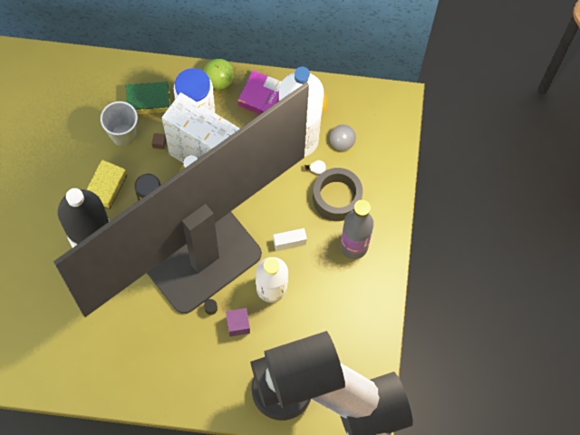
distance from camera to the cup located at <120, 122>, in m?
Answer: About 2.58 metres.
distance from camera to the sponge located at <149, 97>, in m?
Answer: About 2.58 metres.
distance from camera to the surface at <316, 241>, in m?
Answer: About 2.51 metres.
distance from camera to the bottle located at <357, 231>, in m?
Answer: About 2.35 metres.
distance from camera to the surface at <227, 262>, in m?
Answer: About 2.48 metres.
distance from camera to the surface at <420, 431>, in m?
Answer: About 3.08 metres.
